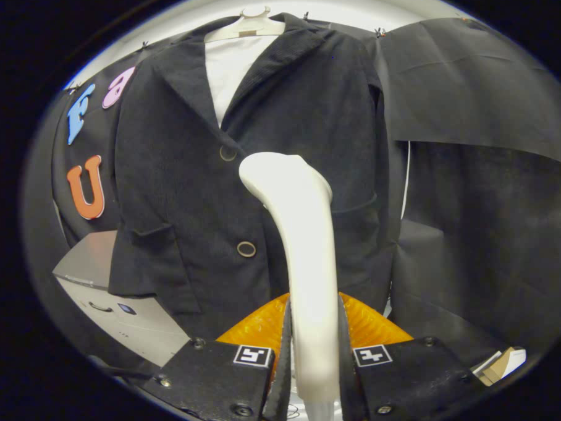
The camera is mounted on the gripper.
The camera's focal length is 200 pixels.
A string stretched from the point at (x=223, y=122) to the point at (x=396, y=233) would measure 875mm.
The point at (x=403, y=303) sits 751mm from the camera.
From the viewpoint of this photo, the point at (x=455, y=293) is 510mm away.
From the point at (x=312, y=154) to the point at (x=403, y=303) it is 988mm.
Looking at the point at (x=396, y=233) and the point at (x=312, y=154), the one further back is the point at (x=396, y=233).
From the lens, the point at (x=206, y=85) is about 170mm away.
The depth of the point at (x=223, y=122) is 194mm.
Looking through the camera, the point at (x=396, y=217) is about 784mm away.
